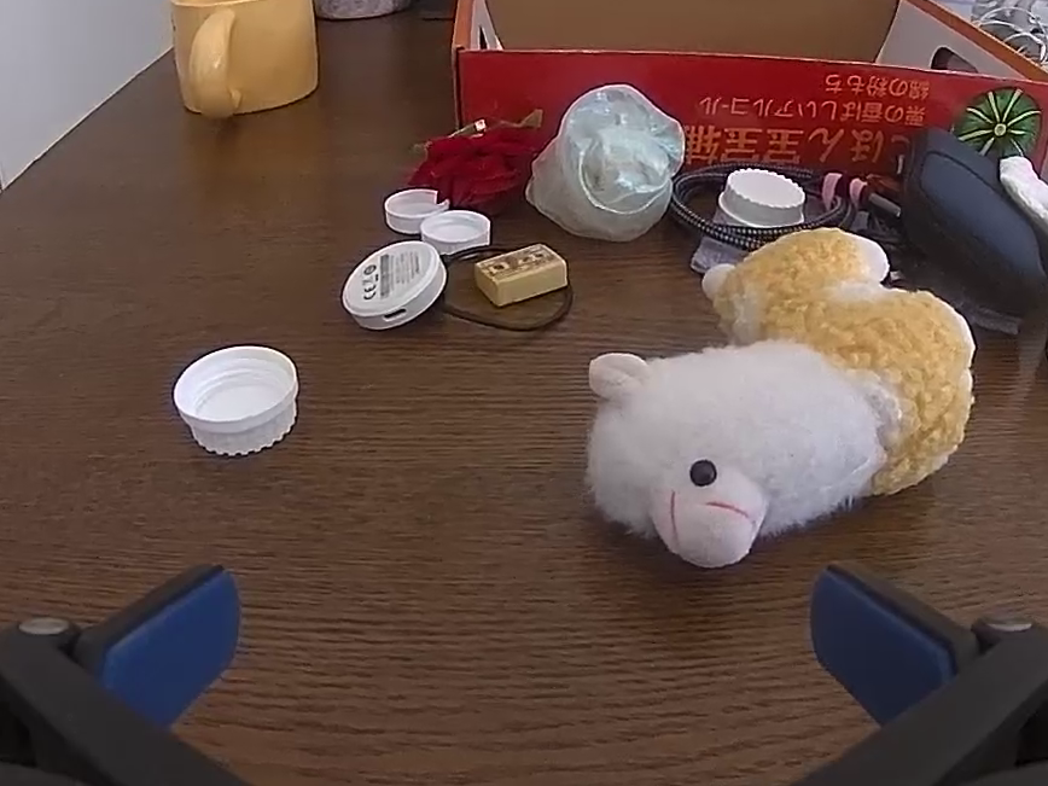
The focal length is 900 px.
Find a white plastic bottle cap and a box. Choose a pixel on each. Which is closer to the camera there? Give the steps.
White plastic bottle cap: pixel (239, 395), depth ≈ 28.1 cm
Box: pixel (769, 68), depth ≈ 41.2 cm
Compare the depths: 28.1 < 41.2
Answer: white plastic bottle cap
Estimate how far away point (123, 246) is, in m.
0.401
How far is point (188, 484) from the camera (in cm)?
26.8
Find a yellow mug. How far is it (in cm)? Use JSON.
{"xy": [245, 35], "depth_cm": 51.8}
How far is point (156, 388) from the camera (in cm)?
31.0
